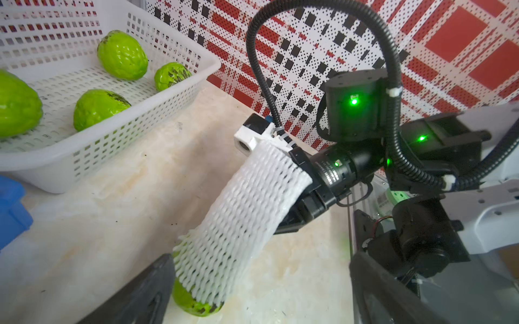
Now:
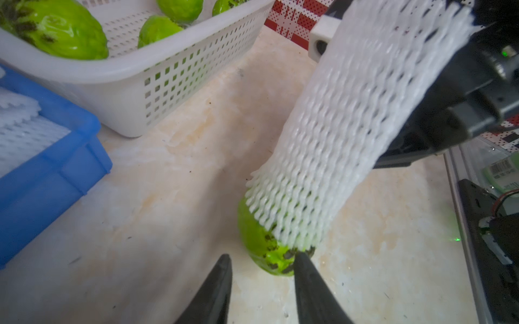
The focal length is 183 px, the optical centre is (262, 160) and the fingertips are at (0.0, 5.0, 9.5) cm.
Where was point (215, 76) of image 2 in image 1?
[154, 130]
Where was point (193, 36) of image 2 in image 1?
[124, 118]
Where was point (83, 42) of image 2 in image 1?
[16, 112]
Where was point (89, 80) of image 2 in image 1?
[18, 168]
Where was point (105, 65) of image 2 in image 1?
[34, 155]
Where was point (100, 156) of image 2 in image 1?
[20, 216]
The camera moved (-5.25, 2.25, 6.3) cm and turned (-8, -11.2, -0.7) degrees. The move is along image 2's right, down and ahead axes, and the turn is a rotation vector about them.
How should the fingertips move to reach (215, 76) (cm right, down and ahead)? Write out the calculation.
Match in image 1: (154, 130)
Lens distortion: small, but non-square pixels can throw off triangulation
Estimated depth ≈ 26.7 cm
Right of the camera ≈ -6.8 cm
Down from the camera ≈ -11.5 cm
From the fingertips = (right, down, depth) - fingertips = (-6.8, -11.5, 26.7) - (0.0, 5.0, 9.5) = (-6.8, -16.5, 17.2) cm
Between the fingers? no
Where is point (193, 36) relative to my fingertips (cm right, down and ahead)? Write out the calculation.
Match in image 1: (124, 118)
Lens distortion: small
Without the rotation = (124, 118) rotated by (8, 11.2, 0.7) degrees = (170, 95)
Shift in y = 95 - 36 = 59 px
Pixels from centre = 95 - 160 = -65 px
Depth = (focal length * move down - pixels from centre * move ahead) / shift = (183 * 2.25 - (-65) * 6.3) / 59 = (411.75 - (-409.5)) / 59 = 821.25 / 59 = 13.9 cm
Right of the camera ≈ -5.3 cm
Down from the camera ≈ -8.9 cm
From the fingertips = (right, down, depth) - fingertips = (-5.3, -8.9, 13.9) - (0.0, 5.0, 9.5) = (-5.3, -13.9, 4.4) cm
Between the fingers? no
